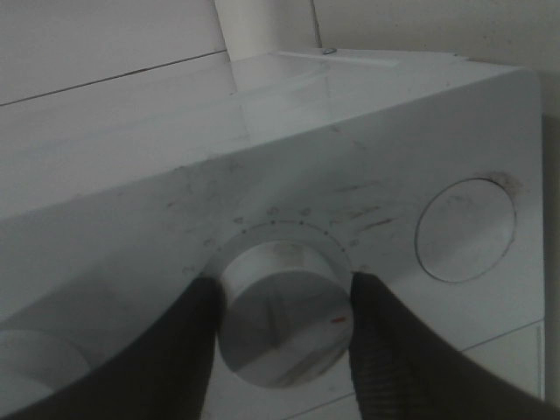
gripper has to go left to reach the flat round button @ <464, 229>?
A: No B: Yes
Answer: A
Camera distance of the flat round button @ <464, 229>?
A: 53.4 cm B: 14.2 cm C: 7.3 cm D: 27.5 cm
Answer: B
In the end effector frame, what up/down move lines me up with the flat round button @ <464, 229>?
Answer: up: 1.0 cm
